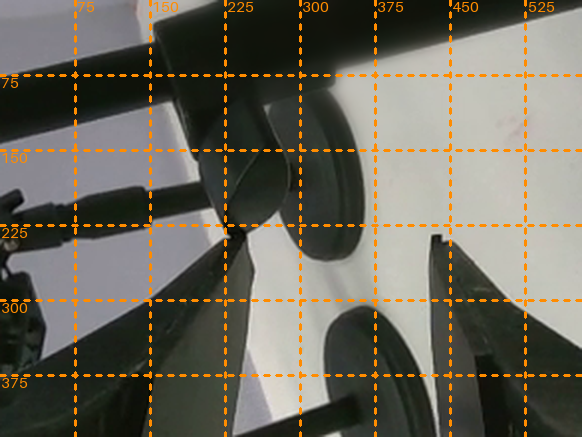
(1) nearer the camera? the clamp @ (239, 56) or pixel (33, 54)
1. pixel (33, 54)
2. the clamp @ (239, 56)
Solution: 2. the clamp @ (239, 56)
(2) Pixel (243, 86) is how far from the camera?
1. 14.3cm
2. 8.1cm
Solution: 1. 14.3cm
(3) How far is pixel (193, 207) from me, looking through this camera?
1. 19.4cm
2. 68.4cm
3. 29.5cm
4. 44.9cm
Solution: 4. 44.9cm
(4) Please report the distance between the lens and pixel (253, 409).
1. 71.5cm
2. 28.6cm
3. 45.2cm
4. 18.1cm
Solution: 1. 71.5cm
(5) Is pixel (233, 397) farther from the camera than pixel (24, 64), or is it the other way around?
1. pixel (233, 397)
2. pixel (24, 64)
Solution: 2. pixel (24, 64)
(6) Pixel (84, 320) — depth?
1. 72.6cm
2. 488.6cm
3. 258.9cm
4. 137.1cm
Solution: 1. 72.6cm
